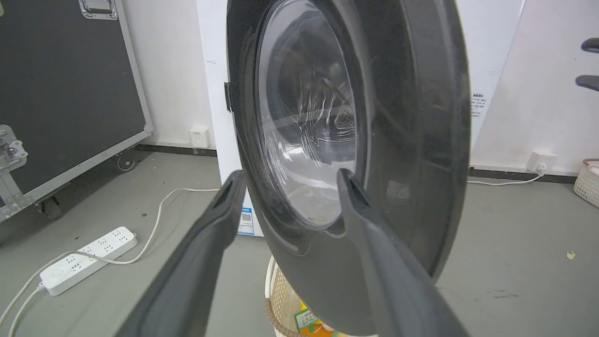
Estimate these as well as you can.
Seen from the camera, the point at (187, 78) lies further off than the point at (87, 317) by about 0.554 metres.
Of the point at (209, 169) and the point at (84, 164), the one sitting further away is the point at (209, 169).
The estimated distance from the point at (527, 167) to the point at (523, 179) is 0.059 metres.
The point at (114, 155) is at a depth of 1.057 metres.
